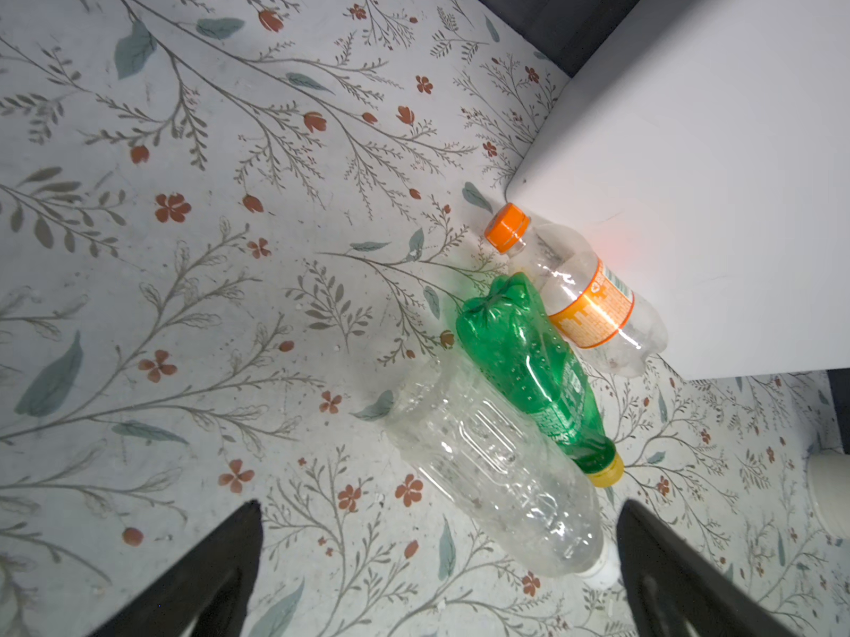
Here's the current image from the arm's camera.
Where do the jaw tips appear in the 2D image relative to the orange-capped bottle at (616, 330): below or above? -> The jaw tips appear below the orange-capped bottle at (616, 330) in the 2D image.
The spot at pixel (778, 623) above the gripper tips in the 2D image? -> No.
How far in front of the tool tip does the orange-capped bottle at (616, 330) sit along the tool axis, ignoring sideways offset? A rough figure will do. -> Roughly 16 cm ahead of the tips.
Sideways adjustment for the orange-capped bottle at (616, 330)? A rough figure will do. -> My estimate is 13 cm to the right.
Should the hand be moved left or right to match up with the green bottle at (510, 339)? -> Right, no doubt.
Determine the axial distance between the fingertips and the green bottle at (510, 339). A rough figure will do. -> 13 cm ahead.
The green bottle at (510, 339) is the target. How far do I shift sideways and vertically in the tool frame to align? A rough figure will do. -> You'd move 5 cm to the right and 2 cm down.
